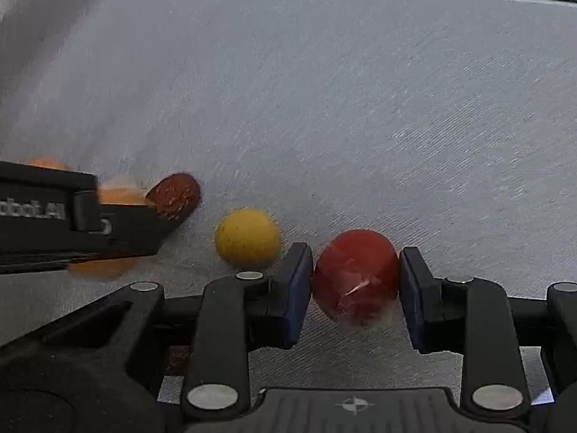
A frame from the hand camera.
1. To make 'the yellow fruit near [247, 240] is ___ the camera than the red ball near [355, 280]' true, which would you put in the blank, closer to or farther from?
Farther from.
2. If the picture were rotated 270 degrees clockwise, would the red ball near [355, 280] appear below or above the yellow fruit near [247, 240]?
Above.
3. Suppose the frame were flipped horizontally; would the yellow fruit near [247, 240] then be leftward of the red ball near [355, 280]?
No.
